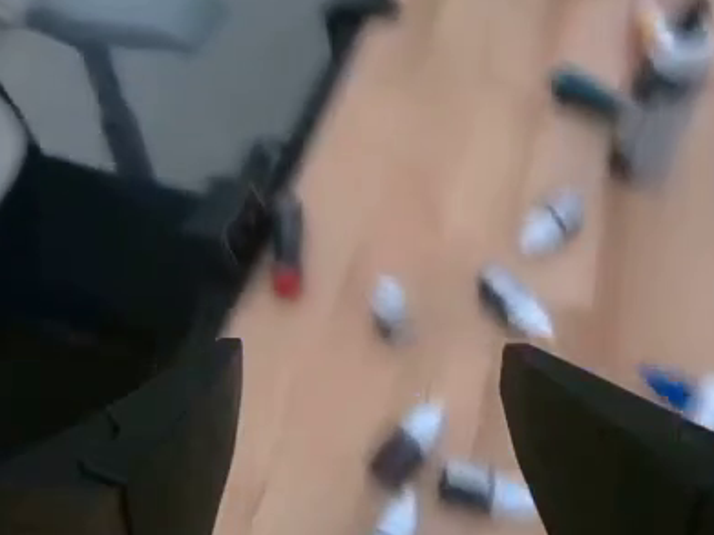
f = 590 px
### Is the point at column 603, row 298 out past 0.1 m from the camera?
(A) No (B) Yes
(B) Yes

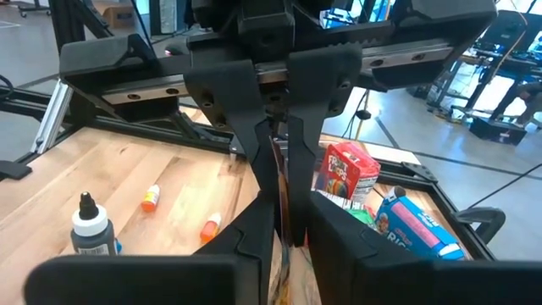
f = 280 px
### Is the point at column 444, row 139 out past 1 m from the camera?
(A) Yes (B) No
(A) Yes

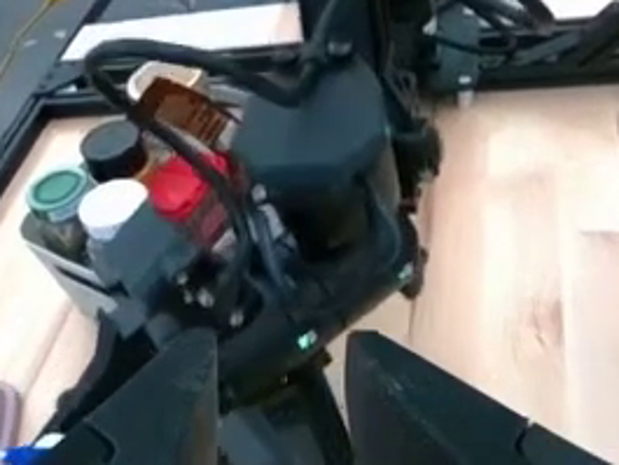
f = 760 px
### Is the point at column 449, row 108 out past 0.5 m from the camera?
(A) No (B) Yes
(B) Yes

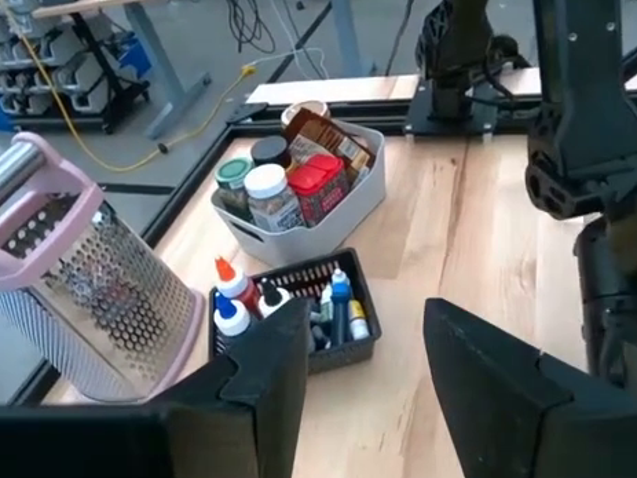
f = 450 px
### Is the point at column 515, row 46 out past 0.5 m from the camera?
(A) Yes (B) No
(A) Yes

